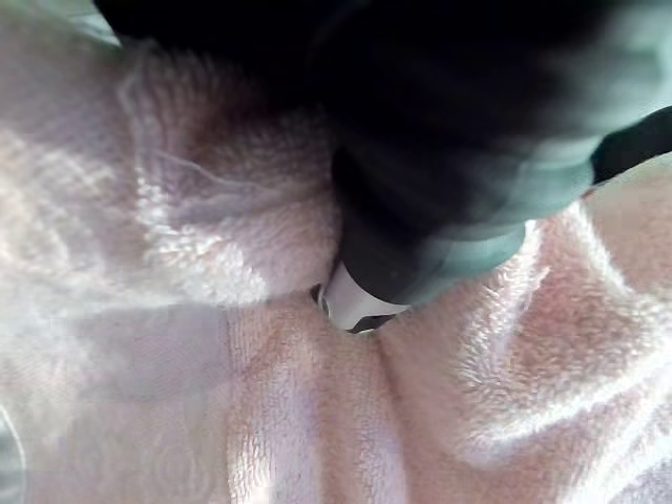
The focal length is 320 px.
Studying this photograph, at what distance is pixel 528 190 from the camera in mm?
67

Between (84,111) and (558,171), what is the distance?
0.440 ft

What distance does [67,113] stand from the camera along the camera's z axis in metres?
0.100

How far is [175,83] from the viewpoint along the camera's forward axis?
3.70 inches

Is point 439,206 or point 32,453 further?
point 32,453

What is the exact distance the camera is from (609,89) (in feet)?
0.163

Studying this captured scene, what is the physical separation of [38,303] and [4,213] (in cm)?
4.2

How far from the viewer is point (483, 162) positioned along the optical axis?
2.50 inches

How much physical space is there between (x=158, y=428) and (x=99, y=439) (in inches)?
1.11

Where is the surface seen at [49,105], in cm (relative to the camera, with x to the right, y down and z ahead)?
(-9.3, -5.0, 9.9)

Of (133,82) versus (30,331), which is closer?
(133,82)

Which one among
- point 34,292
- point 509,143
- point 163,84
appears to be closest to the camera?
point 509,143

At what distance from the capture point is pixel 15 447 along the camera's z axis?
126mm

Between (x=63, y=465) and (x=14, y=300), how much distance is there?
0.075 m

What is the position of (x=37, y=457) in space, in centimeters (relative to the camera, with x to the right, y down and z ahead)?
(-13.2, 8.4, 13.5)

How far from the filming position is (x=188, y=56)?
9.1cm

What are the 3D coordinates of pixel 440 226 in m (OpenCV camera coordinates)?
(0.024, -0.009, 0.078)

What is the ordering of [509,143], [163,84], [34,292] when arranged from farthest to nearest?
1. [34,292]
2. [163,84]
3. [509,143]

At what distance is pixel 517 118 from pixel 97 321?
167mm

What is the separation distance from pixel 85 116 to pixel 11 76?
2.5 centimetres

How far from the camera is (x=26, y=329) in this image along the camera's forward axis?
5.14 inches

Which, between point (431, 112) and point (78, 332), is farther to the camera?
point (78, 332)

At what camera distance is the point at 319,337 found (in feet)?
0.367
